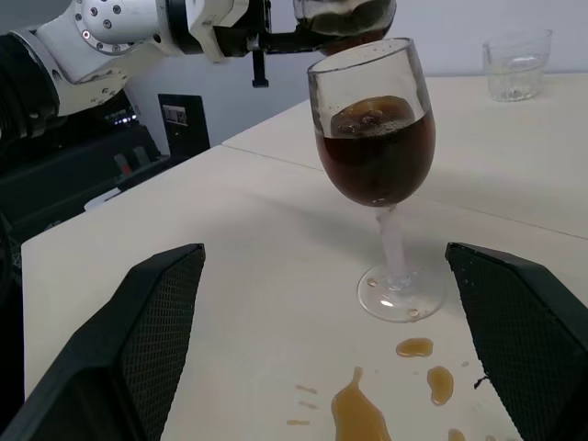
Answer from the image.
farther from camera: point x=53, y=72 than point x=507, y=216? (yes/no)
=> no
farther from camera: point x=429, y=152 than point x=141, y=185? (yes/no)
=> no
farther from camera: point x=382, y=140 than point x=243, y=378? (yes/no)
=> no
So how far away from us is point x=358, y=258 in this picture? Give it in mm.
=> approx. 324 millimeters
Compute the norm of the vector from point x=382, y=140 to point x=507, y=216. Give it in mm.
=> approx. 196 millimeters
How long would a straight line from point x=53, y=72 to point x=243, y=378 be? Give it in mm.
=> approx. 264 millimeters
